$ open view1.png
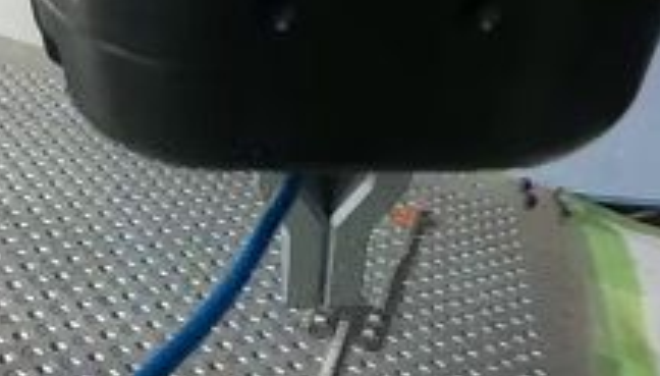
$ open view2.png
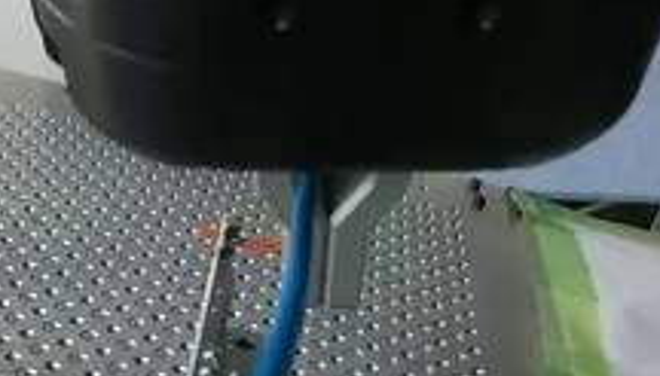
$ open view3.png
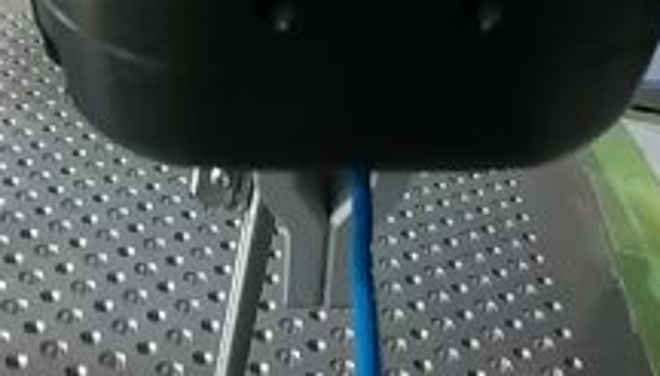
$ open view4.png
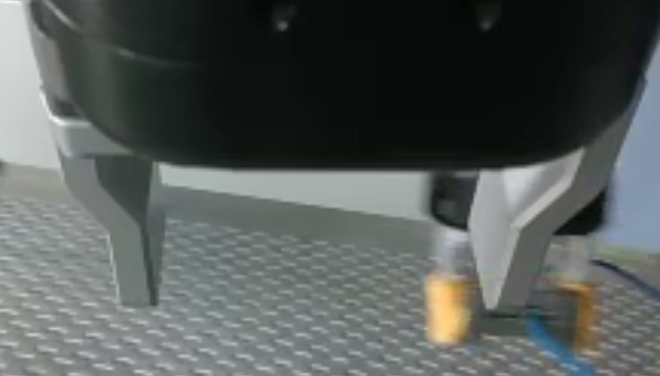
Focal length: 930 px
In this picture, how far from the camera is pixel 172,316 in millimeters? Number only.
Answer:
513
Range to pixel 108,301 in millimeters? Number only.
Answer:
516
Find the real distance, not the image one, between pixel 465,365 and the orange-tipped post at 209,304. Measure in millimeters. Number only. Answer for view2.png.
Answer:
279
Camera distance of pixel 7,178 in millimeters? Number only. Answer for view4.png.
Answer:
658
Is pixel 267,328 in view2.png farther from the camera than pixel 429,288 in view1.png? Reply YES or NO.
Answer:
NO.
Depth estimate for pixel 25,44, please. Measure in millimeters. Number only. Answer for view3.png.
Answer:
553
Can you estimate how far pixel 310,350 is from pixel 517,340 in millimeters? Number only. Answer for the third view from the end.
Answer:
137
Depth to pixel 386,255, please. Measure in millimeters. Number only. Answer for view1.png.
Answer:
631
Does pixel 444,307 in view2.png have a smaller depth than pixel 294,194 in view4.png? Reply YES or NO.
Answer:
YES.
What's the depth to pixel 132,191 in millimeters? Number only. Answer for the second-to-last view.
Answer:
418
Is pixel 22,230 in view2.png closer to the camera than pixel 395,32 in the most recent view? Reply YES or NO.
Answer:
NO.
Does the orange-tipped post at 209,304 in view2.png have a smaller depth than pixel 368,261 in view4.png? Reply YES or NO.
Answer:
YES.
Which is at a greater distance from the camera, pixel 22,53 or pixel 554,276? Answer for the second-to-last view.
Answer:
pixel 22,53
